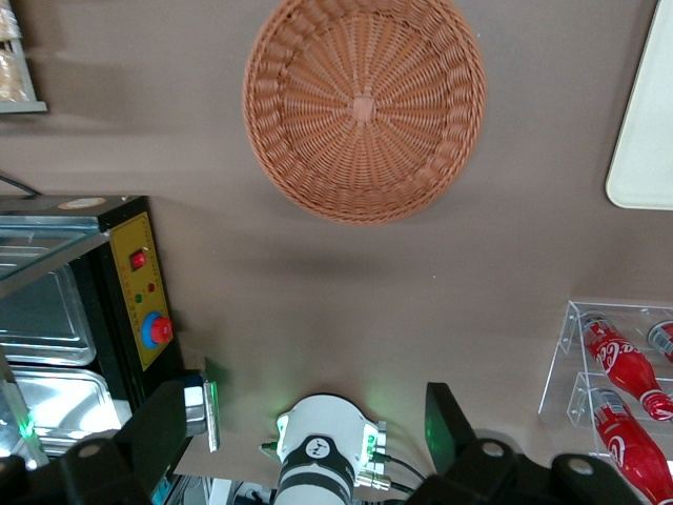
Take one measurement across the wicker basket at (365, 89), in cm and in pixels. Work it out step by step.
Physical span ≈ 28.9 cm
Edges: (244, 112), (482, 112)
Span in the image = 482 - 244 = 238 px
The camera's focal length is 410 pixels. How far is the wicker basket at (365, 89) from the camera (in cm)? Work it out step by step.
Depth = focal length · physical span / span in the image = 410 · 28.9 / 238 = 49.8 cm
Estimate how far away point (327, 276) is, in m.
0.642
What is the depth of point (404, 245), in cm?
60.6
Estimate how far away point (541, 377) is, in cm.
66.4
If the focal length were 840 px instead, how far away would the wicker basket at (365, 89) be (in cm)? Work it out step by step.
Depth = focal length · physical span / span in the image = 840 · 28.9 / 238 = 102.0 cm
